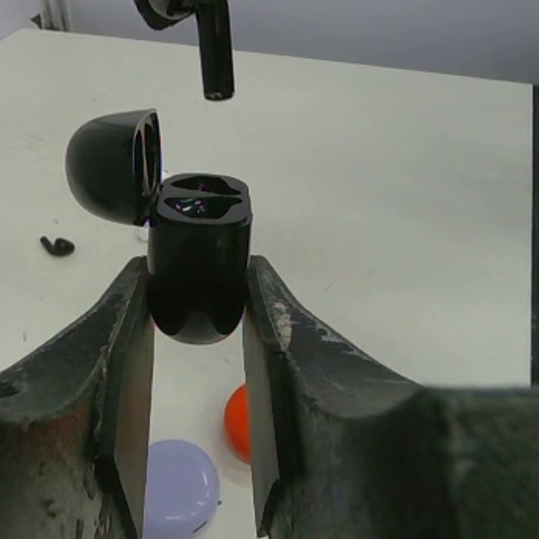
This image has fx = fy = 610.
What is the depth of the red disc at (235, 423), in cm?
31.4
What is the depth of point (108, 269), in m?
0.45
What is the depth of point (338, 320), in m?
0.40
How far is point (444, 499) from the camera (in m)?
0.04
